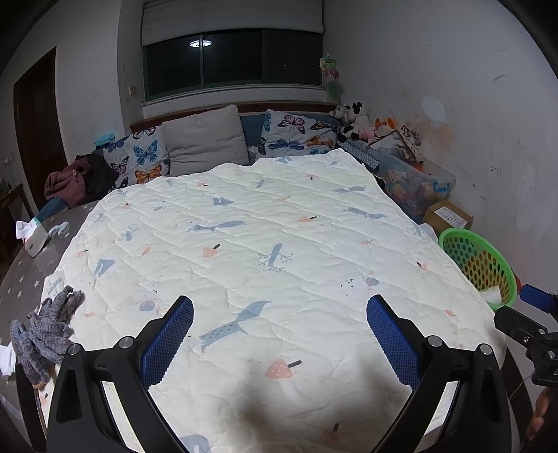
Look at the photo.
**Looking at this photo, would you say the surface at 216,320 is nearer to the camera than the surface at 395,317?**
Nope.

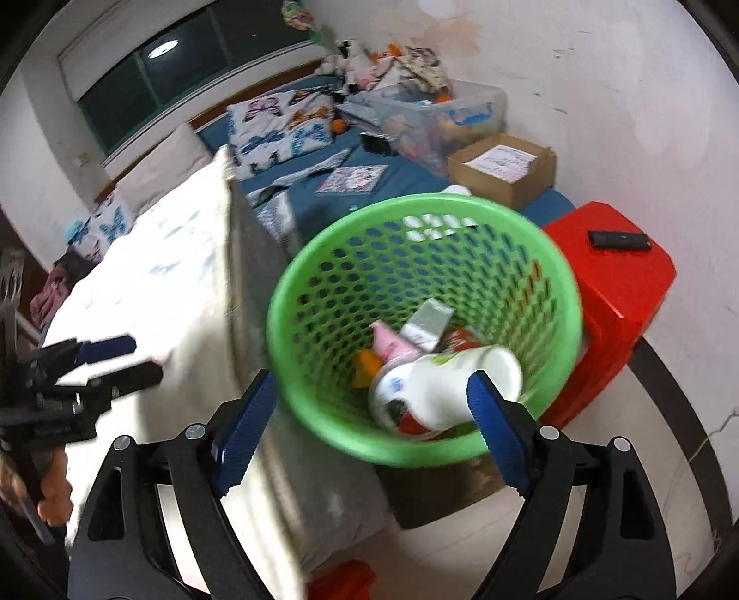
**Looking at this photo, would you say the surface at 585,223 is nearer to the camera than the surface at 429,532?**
Yep.

